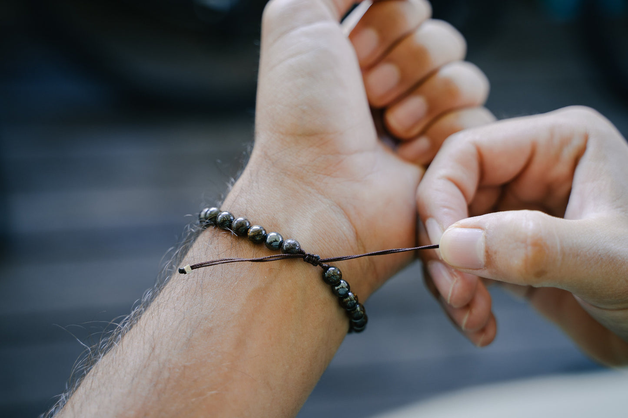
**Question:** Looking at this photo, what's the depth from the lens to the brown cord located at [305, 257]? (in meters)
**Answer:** 0.206

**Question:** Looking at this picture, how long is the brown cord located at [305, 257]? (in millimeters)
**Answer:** 102

